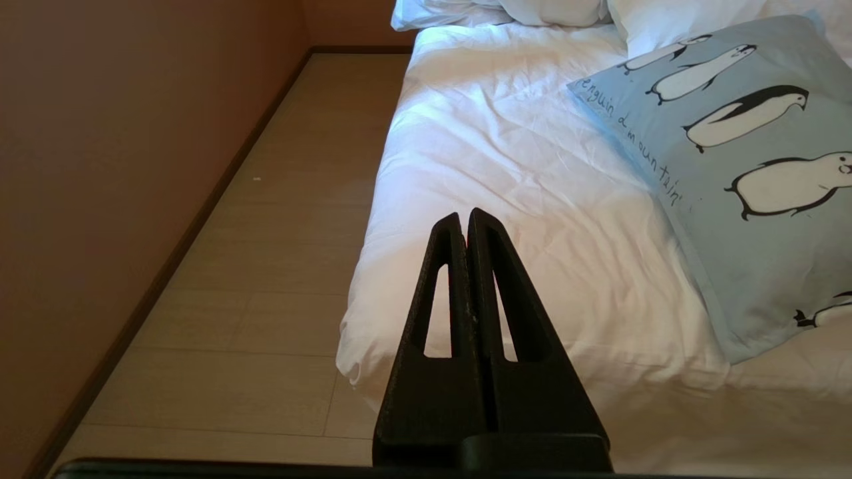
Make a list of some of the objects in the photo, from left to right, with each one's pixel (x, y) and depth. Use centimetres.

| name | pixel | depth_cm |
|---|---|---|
| white bed | [484, 118] | 76.4 |
| blue penguin pillow | [741, 134] | 50.7 |

